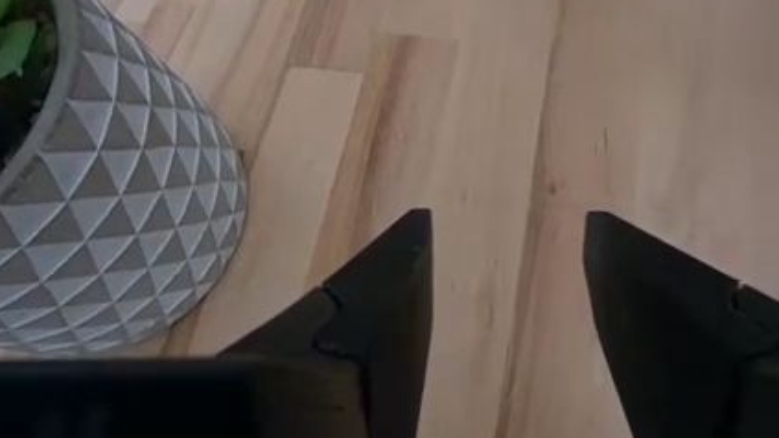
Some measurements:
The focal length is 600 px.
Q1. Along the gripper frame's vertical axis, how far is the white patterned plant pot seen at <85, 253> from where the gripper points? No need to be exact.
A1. Move 5 cm down.

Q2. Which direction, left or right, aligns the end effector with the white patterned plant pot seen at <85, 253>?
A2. Left, judging by the image.

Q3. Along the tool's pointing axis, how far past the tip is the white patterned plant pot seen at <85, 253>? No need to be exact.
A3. I'd say 7 cm.

